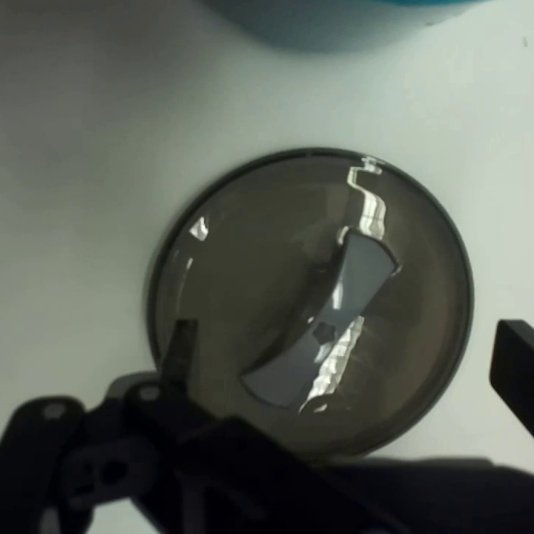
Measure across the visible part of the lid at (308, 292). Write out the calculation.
True size ≈ 11.3 cm
Endpoints: (176, 227), (456, 365)
Apparent size = √((456 - 176)² + (365 - 227)²) = 312 px
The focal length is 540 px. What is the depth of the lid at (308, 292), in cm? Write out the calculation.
Distance from the camera = focal length × true size / apparent size = 540 × 11.3 / 312 = 19.6 cm
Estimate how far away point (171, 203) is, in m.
0.178
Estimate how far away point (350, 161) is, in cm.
17.9
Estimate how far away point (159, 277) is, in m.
0.183
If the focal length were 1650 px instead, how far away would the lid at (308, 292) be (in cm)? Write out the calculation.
Distance from the camera = focal length × true size / apparent size = 1650 × 11.3 / 312 = 59.8 cm
